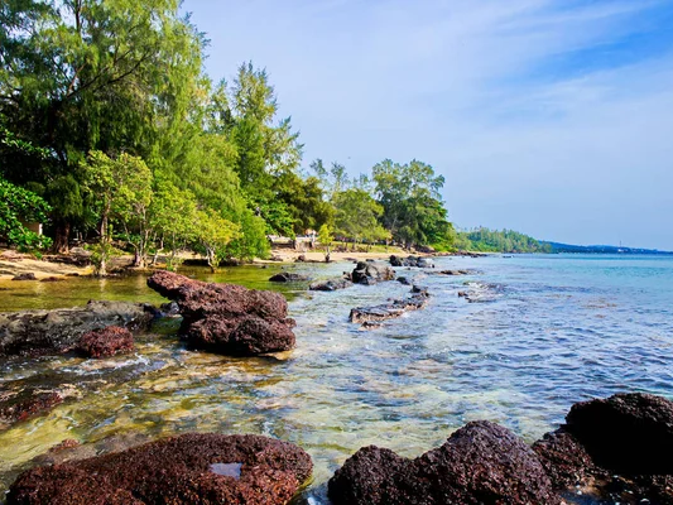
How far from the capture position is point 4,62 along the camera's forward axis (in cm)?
2098

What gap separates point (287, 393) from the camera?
631 centimetres

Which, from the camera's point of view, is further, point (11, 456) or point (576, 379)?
point (576, 379)

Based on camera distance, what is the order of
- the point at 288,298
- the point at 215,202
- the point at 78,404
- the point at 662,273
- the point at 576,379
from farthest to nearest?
the point at 662,273
the point at 215,202
the point at 288,298
the point at 576,379
the point at 78,404

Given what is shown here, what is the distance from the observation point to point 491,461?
3.59 metres

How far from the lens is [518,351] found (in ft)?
31.8

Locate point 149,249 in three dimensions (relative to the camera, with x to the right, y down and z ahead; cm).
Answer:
(-1323, -22, 2934)

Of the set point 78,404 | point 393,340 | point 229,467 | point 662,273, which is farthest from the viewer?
point 662,273

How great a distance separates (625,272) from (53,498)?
205 feet

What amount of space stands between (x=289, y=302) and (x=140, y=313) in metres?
6.56

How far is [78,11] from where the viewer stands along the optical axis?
2232 centimetres

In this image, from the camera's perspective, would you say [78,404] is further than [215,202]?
No

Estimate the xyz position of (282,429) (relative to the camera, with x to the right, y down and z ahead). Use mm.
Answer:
(-657, 2142, 5025)

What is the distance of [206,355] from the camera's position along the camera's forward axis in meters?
8.36

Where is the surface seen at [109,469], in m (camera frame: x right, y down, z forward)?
(-1.90, 1.81, 3.46)

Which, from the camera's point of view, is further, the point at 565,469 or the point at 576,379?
the point at 576,379

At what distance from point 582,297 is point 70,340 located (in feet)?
77.0

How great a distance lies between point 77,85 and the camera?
75.7ft

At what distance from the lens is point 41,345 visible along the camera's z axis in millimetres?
8327

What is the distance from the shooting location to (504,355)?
927 cm

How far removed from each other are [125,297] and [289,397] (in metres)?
10.9

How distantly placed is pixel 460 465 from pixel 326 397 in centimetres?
297

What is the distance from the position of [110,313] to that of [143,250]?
56.0 feet
